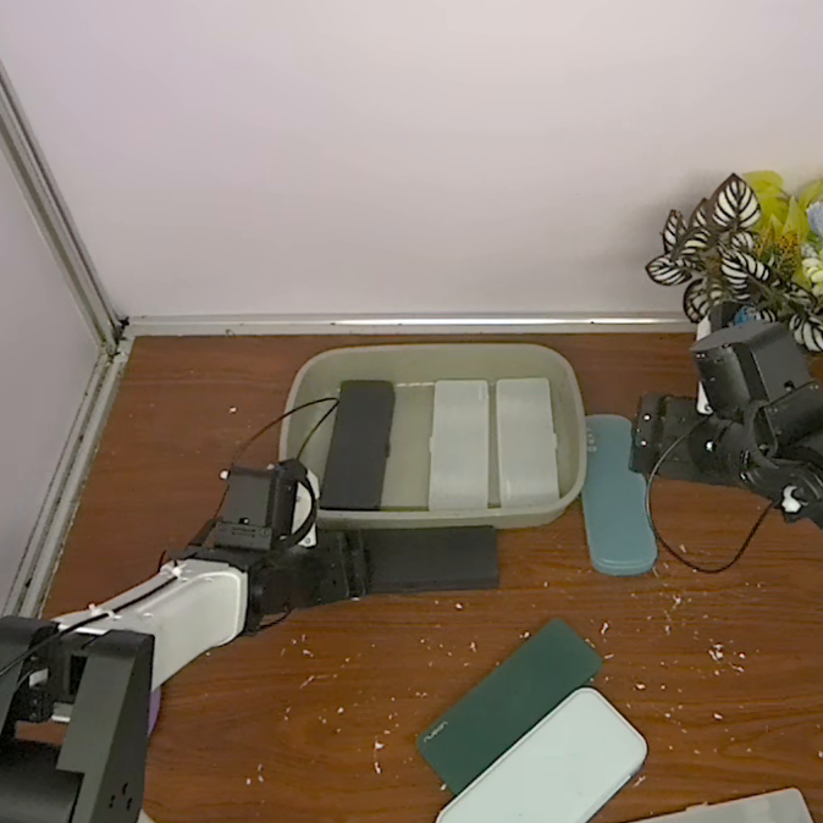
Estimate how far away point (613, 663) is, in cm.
92.6
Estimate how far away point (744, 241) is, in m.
0.952
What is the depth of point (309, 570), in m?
0.843
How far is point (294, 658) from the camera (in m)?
0.935
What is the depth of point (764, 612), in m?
0.964
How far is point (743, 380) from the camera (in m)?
0.590
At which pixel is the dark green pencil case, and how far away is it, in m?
(536, 681), 0.898 m
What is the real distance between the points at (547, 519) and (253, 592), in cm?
40.5
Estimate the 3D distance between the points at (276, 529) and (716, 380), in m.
0.396
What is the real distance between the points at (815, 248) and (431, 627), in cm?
58.6
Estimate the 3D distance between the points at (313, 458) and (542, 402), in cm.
29.4
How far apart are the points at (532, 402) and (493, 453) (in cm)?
9.1
